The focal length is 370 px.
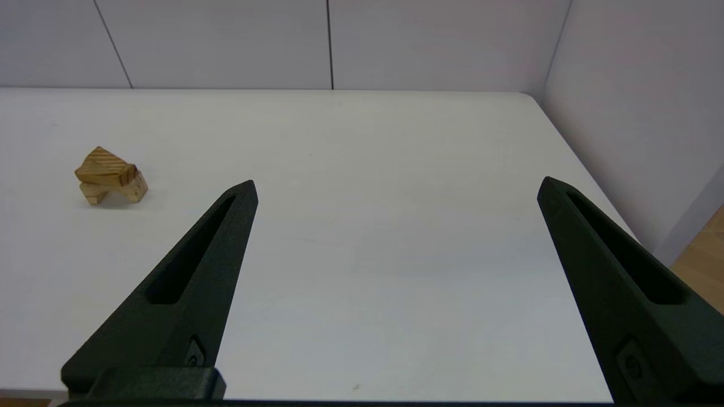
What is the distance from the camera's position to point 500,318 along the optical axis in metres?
0.32

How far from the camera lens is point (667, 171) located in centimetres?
39.2

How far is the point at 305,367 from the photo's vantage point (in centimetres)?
28.4

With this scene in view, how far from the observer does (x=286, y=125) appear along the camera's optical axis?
0.58m

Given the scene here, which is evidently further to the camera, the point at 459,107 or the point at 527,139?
the point at 459,107

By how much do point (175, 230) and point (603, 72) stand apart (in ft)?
1.95

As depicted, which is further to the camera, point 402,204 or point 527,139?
point 527,139

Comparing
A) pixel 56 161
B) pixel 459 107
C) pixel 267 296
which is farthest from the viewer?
pixel 459 107

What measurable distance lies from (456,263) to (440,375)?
0.382 feet

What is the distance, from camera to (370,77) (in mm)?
673

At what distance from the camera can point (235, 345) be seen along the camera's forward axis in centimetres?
29.8

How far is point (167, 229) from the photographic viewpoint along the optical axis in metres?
0.40

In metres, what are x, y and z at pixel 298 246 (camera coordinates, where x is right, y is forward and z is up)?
(-0.067, 0.382, -0.042)

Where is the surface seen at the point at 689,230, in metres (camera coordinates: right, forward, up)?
(0.336, 0.373, -0.025)

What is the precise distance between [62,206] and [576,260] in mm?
537

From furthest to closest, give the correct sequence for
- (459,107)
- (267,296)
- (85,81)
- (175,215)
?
(85,81)
(459,107)
(175,215)
(267,296)

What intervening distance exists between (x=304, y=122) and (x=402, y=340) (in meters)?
0.40

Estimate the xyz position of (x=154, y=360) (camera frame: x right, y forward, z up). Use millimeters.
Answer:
(-36, 63, -27)

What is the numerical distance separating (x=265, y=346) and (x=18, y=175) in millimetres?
451

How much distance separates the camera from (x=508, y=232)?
395 mm

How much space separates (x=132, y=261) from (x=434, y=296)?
302 mm

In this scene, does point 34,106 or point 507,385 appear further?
point 34,106

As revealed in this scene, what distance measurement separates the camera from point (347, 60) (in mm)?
653
